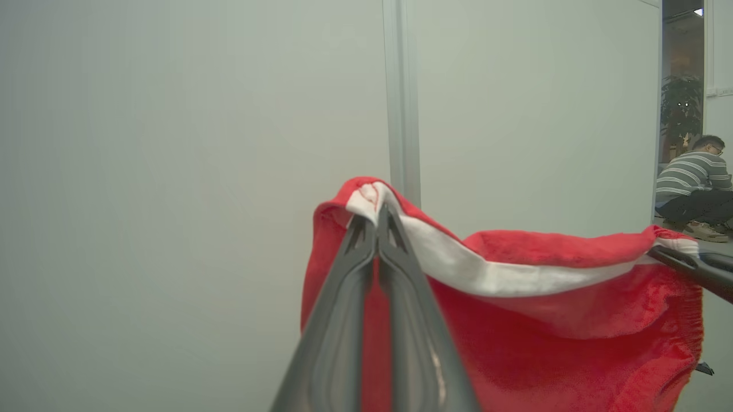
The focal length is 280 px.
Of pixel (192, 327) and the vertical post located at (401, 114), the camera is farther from the vertical post located at (401, 114).
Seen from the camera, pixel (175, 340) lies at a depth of 42.2 centimetres.
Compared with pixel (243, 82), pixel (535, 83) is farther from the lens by 22.3 centimetres.
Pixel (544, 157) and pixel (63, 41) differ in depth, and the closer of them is pixel (63, 41).
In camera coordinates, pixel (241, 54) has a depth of 41.1 centimetres.
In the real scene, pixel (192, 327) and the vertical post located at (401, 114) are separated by 50.4 centimetres, point to point.
